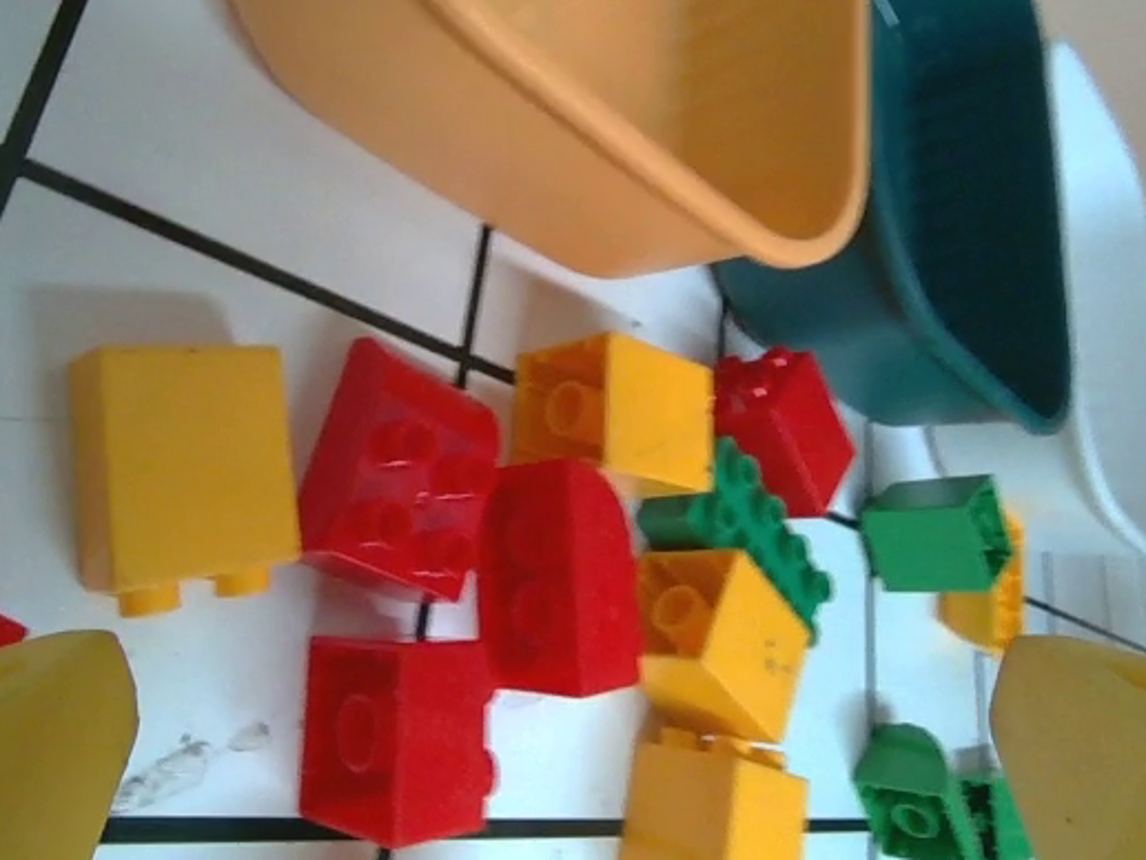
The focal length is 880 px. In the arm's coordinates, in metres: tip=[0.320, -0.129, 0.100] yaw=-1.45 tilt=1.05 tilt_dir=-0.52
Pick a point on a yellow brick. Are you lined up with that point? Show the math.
Yellow brick: pixel (180, 464)
Where the gripper would land if lowered straight down: (196, 660)
Gap right in the image ≈ -0.014 m
Gap up in the image ≈ 0.030 m
Image right, in the arm's axes = (cos(yaw), sin(yaw)) = (cos(-1.45), sin(-1.45)) = (0.121, -0.993)
Image up, in the arm's axes = (-sin(yaw), cos(yaw)) = (0.993, 0.121)
Move = gap right * image right + gap up * image up = -0.014 * (0.121, -0.993) + 0.030 * (0.993, 0.121) = (0.028, 0.018) m
Goal = tip + move = (0.320, -0.129) + (0.028, 0.018) = (0.348, -0.111) m
Length of the move = sqrt(0.028^2 + 0.018^2) = 0.033 m
Lined up (within 0.02 m)? 0.033 >= 0.02, so no
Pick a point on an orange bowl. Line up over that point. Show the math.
Orange bowl: pixel (577, 21)
Where the gripper would land if lowered straight down: (196, 660)
Gap right in the image ≈ 0.086 m
Gap up in the image ≈ 0.177 m
Image right, in the arm's axes = (cos(yaw), sin(yaw)) = (cos(-1.45), sin(-1.45)) = (0.121, -0.993)
Image up, in the arm's axes = (-sin(yaw), cos(yaw)) = (0.993, 0.121)
Move = gap right * image right + gap up * image up = 0.086 * (0.121, -0.993) + 0.177 * (0.993, 0.121) = (0.186, -0.064) m
Goal = tip + move = (0.320, -0.129) + (0.186, -0.064) = (0.506, -0.193) m
Length of the move = sqrt(0.186^2 + (-0.064)^2) = 0.197 m
Lined up before moving (within 0.02 m)? 0.197 >= 0.02, so no
